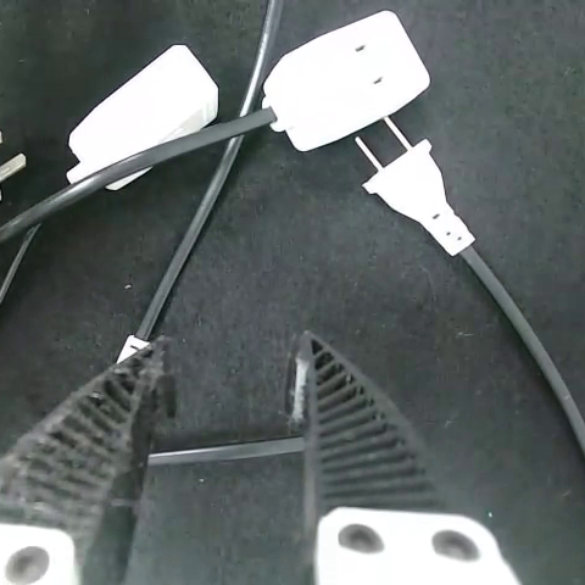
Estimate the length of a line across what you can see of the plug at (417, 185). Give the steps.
Physical size ~ 2.0 cm
Edge pixels: (398, 211), (435, 163)
Size in the image = sqrt((435 - 398)**2 + (211 - 163)**2) = 61 px
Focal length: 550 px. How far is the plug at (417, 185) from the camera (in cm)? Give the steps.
Distance = focal length * physical size / size in the image = 550 * 2.0 / 61 = 18.0 cm
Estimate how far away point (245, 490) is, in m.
0.195
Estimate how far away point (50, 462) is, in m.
0.089
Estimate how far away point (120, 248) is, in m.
0.199
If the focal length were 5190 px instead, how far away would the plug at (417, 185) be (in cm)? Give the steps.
Distance = focal length * physical size / size in the image = 5190 * 2.0 / 61 = 170.2 cm
